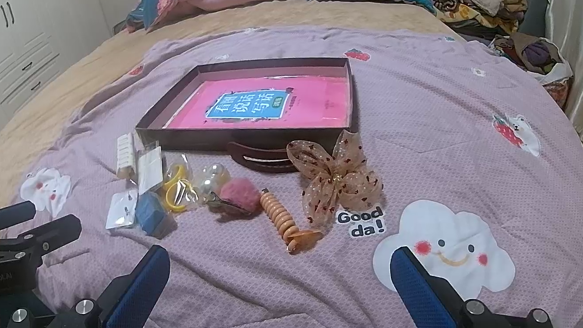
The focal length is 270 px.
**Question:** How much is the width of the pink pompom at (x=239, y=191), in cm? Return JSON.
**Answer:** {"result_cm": 4}

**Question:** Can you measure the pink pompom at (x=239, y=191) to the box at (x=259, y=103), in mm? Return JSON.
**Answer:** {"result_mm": 198}

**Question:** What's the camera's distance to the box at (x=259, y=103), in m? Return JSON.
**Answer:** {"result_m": 0.42}

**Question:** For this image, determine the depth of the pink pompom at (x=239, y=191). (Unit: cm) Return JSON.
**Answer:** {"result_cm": 27}

